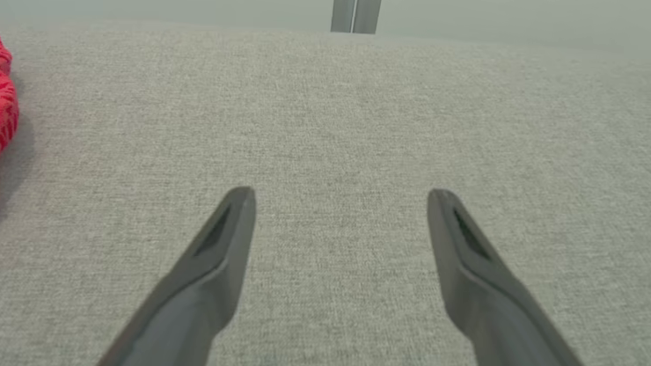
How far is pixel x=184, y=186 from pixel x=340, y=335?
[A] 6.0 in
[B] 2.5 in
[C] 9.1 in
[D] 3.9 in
D
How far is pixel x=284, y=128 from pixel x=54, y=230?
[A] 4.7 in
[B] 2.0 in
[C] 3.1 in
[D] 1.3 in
A
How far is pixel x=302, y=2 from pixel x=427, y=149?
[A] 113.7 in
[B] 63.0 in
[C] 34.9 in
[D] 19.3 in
D
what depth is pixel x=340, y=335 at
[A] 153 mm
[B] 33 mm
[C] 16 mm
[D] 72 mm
A
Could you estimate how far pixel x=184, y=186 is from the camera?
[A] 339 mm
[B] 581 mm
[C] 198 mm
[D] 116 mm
C
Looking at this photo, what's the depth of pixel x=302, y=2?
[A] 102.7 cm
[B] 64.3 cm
B
